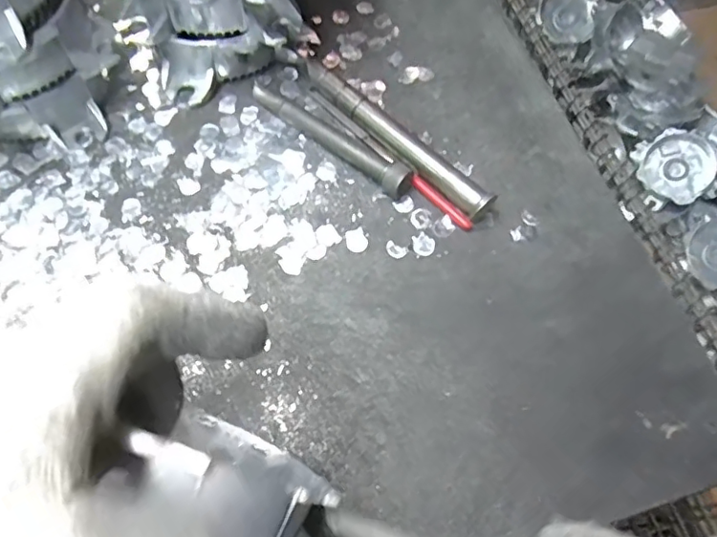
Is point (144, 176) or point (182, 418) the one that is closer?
point (182, 418)

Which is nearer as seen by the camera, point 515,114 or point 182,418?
point 182,418

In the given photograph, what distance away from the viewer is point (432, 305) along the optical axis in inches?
15.14

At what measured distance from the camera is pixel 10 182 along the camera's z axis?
1.392ft

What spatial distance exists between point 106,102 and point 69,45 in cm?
6.0

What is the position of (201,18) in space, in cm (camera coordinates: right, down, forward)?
(-12.1, -19.3, 44.1)

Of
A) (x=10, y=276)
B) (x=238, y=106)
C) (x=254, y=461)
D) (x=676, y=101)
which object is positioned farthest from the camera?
(x=676, y=101)

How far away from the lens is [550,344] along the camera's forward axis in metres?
0.376

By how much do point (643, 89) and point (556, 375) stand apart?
94.6 centimetres

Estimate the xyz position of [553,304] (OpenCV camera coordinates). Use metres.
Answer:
(0.132, 0.024, 0.388)

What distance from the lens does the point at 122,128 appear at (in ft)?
1.471

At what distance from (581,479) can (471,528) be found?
7.1cm

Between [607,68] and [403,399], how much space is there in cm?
104.4

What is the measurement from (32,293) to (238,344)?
0.802ft

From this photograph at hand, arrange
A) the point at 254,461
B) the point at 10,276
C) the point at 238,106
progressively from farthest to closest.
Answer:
1. the point at 238,106
2. the point at 10,276
3. the point at 254,461

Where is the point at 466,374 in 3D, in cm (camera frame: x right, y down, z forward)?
(6.9, 6.7, 36.4)

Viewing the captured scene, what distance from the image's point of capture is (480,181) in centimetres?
43.4

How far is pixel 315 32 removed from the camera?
1.629ft

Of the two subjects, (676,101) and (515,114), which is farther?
(676,101)

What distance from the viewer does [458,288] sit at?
0.391 metres

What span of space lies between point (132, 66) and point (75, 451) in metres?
0.406

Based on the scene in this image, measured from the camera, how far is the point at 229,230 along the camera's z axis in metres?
0.408

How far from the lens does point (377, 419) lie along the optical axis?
0.351 metres
